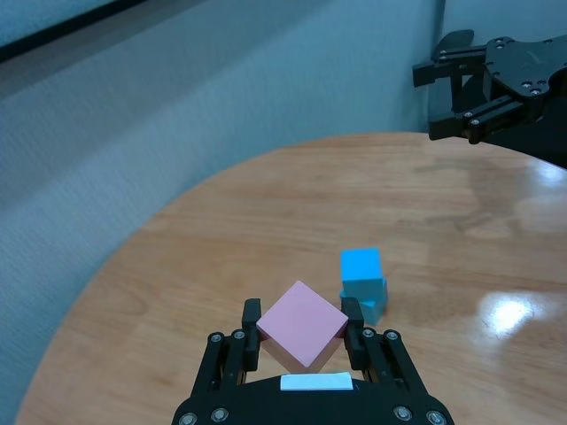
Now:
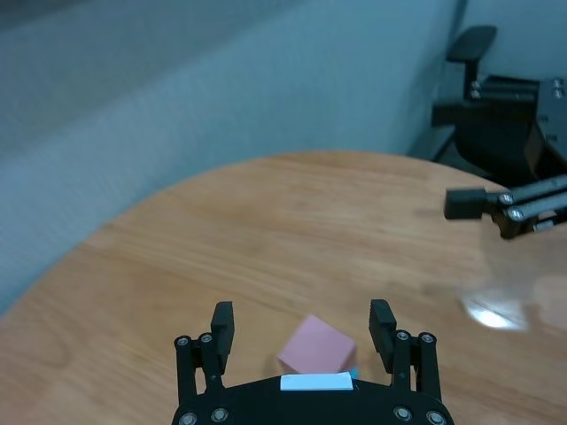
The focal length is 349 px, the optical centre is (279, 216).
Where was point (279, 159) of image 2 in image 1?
[296, 148]
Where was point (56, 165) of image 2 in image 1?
[119, 162]
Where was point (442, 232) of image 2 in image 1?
[437, 180]
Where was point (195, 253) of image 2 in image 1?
[236, 223]
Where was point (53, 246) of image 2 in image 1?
[117, 232]
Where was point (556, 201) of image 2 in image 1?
[503, 109]
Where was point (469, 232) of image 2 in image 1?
[459, 178]
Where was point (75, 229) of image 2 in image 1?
[133, 217]
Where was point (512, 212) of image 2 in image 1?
[473, 121]
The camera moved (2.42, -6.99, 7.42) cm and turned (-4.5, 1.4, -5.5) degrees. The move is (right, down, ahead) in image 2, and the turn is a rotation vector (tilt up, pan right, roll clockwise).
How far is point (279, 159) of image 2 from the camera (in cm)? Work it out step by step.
In image 1: (296, 148)
Lens distortion: small
With the camera's turn undone = (296, 148) rotated by (4.5, -1.4, 5.5) degrees = (296, 121)
Parallax in y = 121 - 159 = -38 px
Pixels from centre = 121 - 216 = -95 px
Depth = (focal length * move down - pixels from centre * move ahead) / parallax = (349 * (-6.99) - (-95) * 7.42) / (-38) = (-2439.51 - (-704.9)) / (-38) = -1734.61 / (-38) = 45.6 cm
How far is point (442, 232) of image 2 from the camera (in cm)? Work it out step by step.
In image 1: (437, 180)
Lens distortion: small
With the camera's turn undone = (437, 180) rotated by (4.5, -1.4, 5.5) degrees = (432, 168)
Parallax in y = 168 - 232 = -64 px
Pixels from centre = 168 - 216 = -48 px
Depth = (focal length * move down - pixels from centre * move ahead) / parallax = (349 * (-6.99) - (-48) * 7.42) / (-64) = (-2439.51 - (-356.16)) / (-64) = -2083.35 / (-64) = 32.6 cm
